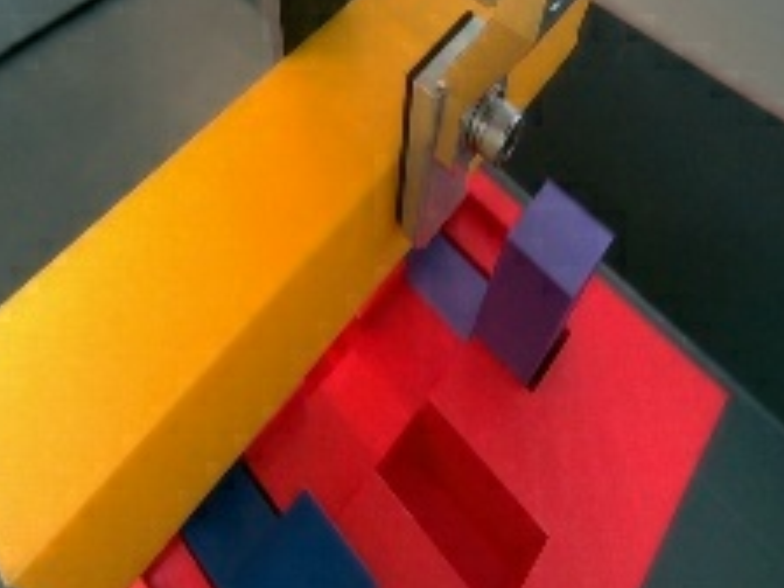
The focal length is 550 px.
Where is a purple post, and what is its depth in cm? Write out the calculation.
Location: (547, 260)
Endpoints: (498, 262), (575, 304)
Size in the image = √((575 - 498)² + (304 - 262)²) = 88 px
True size ≈ 3.1 cm
Depth = focal length × true size / size in the image = 550 × 3.1 / 88 = 19.4 cm
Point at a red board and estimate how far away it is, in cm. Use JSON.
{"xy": [586, 474], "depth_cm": 22.3}
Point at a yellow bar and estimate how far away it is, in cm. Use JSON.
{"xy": [85, 418], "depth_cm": 9.2}
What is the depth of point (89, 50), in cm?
40.4
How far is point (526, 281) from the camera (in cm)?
20.9
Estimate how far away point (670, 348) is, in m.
0.250
